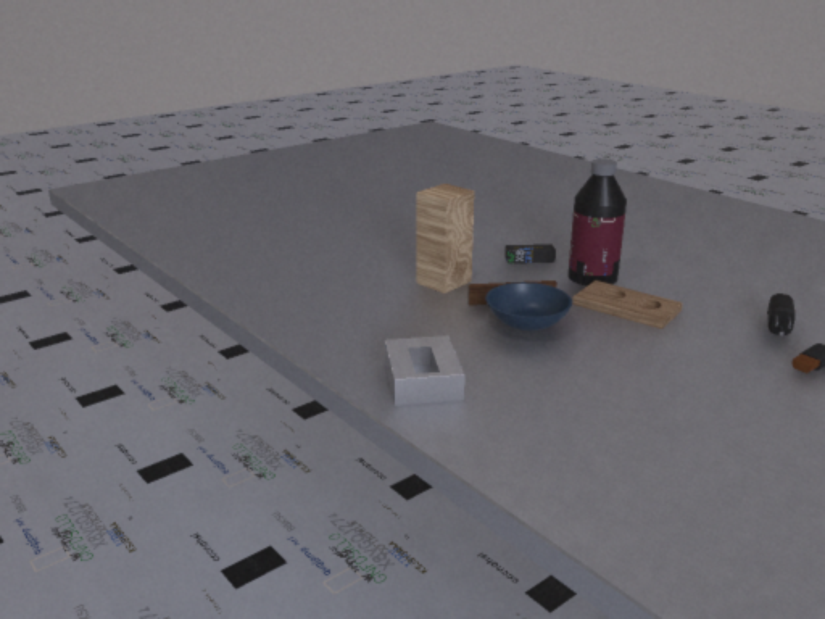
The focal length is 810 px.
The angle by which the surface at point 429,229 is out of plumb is 0°.
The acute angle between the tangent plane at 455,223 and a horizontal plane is 90°.
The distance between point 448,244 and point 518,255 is 6 inches.
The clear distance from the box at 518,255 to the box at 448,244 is 3 inches.
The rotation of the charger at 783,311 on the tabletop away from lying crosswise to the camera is 70°.
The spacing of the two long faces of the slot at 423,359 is 1 inch.
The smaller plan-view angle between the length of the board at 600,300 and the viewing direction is 53°.
